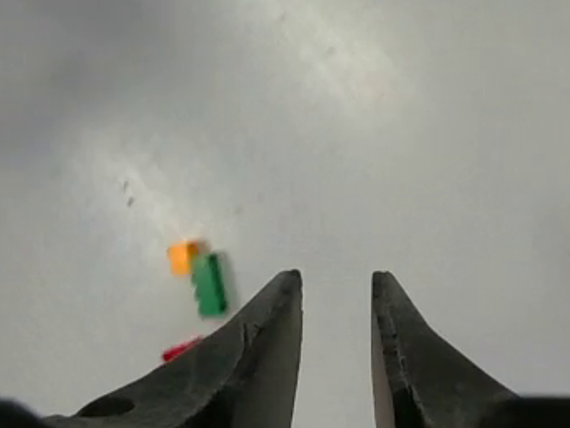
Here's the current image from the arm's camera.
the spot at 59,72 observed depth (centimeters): 37.1
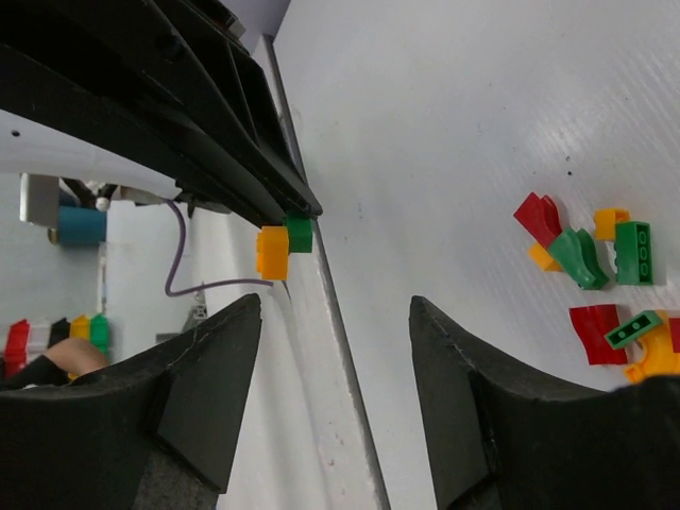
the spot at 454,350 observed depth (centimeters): 9.4
